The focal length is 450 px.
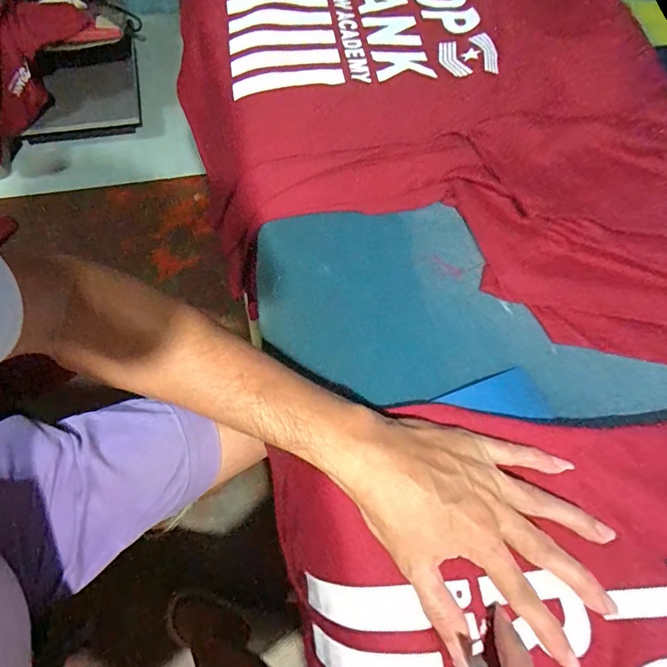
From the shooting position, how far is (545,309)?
437mm

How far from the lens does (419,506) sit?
318 millimetres

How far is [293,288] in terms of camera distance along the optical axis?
42.2 cm

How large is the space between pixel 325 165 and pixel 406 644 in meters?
0.391

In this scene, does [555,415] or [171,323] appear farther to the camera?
[555,415]

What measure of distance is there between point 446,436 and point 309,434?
0.348 ft

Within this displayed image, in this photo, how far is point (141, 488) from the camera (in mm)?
492

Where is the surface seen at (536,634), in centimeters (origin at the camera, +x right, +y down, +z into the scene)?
(12.5, 18.9, 33.8)

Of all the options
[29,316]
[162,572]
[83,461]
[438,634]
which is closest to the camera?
[29,316]

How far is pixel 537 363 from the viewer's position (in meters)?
0.423

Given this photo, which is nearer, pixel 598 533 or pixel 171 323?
pixel 171 323

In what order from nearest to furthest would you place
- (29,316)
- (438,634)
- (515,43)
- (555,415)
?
(29,316) → (438,634) → (555,415) → (515,43)

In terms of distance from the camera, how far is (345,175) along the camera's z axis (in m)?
0.445

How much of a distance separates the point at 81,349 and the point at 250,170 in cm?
25.6

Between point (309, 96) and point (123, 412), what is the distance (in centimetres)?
42.3

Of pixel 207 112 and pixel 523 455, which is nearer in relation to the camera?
pixel 523 455

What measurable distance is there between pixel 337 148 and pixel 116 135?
3.594 feet

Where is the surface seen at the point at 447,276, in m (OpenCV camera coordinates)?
(0.103, -0.056, 0.439)

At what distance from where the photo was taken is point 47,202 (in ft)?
3.724

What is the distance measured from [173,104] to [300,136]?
3.516 ft

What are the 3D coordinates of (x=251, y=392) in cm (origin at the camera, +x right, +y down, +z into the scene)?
(-5.8, 4.0, 31.3)

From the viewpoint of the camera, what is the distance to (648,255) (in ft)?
1.528

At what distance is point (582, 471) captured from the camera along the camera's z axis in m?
0.381
